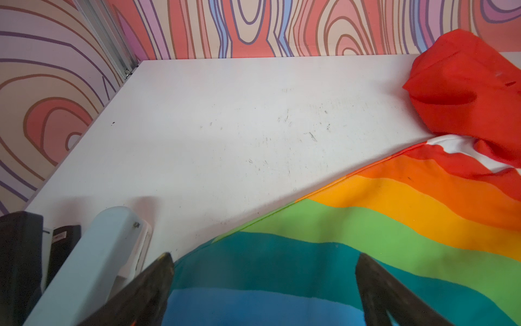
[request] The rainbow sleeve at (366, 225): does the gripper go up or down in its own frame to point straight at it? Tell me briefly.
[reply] Shift down.
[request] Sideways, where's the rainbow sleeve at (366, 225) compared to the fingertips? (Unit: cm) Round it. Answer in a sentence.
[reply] The arm's lateral step to align the jaws with the rainbow sleeve at (366, 225) is 9 centimetres to the right.
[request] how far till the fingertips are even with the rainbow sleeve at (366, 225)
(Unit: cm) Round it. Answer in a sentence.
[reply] The along-axis distance from the fingertips to the rainbow sleeve at (366, 225) works out to 5 centimetres.
